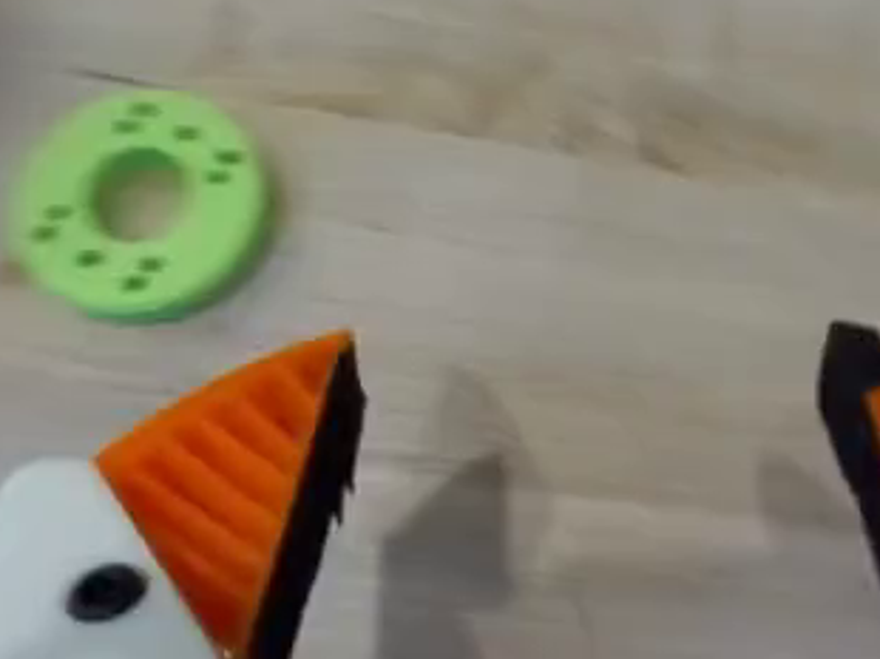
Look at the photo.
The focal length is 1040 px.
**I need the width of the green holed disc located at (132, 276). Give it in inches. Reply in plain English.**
The green holed disc located at (132, 276) is approximately 3.5 inches in width.

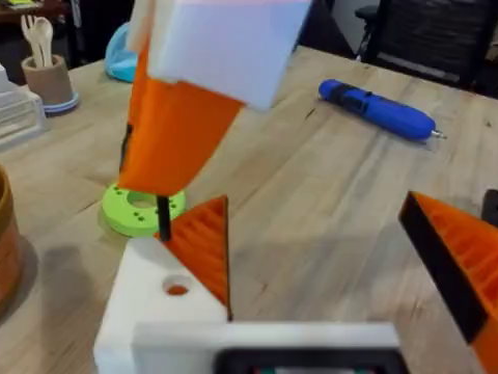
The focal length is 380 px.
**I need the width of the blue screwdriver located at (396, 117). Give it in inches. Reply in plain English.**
The blue screwdriver located at (396, 117) is approximately 1.7 inches in width.

